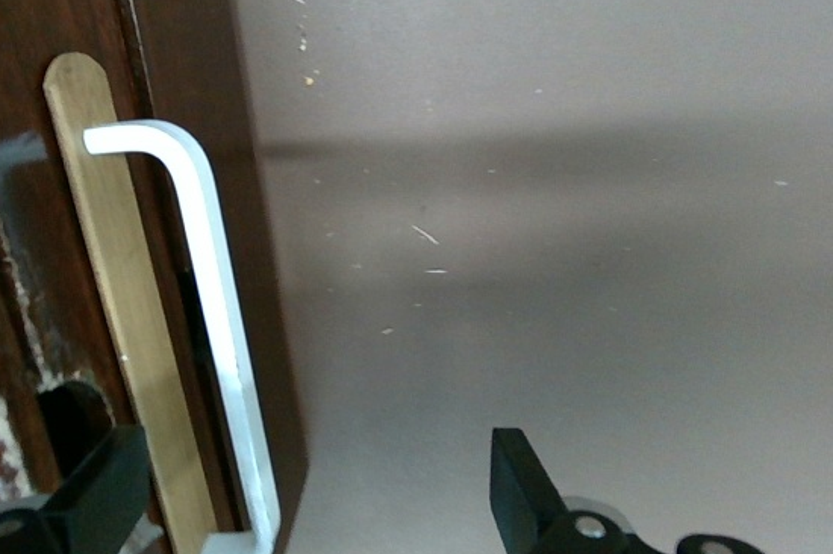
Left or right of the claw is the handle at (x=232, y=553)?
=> left
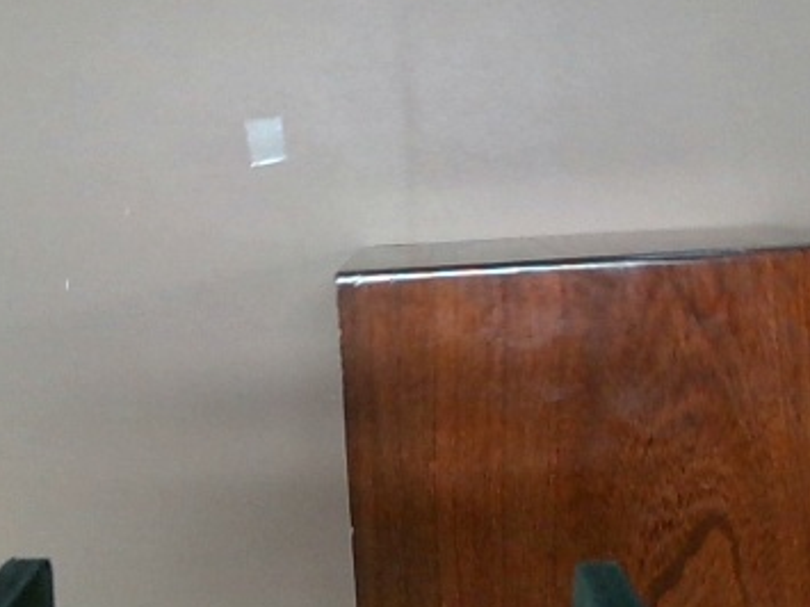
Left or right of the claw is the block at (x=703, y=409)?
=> right
